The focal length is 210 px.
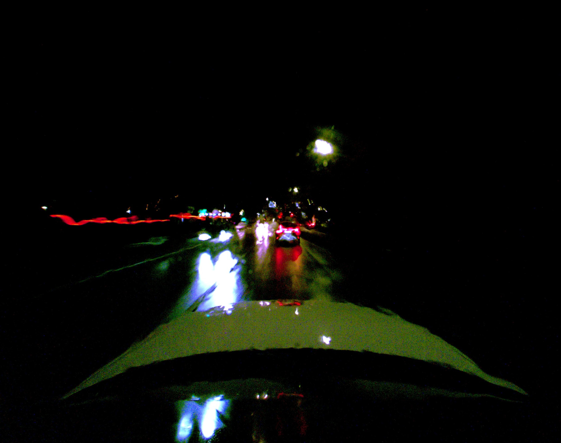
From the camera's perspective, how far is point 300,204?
39.0 metres

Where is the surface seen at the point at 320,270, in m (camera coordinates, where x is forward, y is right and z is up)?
(6.66, 1.13, -1.58)

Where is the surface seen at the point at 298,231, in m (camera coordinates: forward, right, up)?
(13.71, 0.90, -0.75)

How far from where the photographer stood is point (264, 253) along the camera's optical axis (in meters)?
10.2

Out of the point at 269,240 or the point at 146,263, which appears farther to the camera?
the point at 269,240

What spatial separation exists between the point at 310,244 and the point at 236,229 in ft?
17.1

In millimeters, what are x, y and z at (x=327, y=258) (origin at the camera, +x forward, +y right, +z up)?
(9001, 1845, -1601)

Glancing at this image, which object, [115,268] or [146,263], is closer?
[115,268]

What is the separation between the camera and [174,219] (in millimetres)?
25861

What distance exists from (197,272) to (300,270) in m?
3.25

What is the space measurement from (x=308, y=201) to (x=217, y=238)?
16.0m

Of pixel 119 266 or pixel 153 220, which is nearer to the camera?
pixel 119 266

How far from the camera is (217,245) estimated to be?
13026mm

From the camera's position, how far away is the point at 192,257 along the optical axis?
9177 millimetres

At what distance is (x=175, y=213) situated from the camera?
26.1 meters

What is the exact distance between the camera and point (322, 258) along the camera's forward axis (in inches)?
343

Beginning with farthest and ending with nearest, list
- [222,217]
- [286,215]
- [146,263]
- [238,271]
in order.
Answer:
[222,217] > [286,215] > [146,263] > [238,271]

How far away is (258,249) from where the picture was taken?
1190 centimetres

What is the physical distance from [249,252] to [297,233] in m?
4.19

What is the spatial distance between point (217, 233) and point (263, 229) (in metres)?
34.6

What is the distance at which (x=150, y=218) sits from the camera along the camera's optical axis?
20.4 meters

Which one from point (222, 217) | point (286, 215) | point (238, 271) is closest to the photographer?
point (238, 271)

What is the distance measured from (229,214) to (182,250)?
206 ft
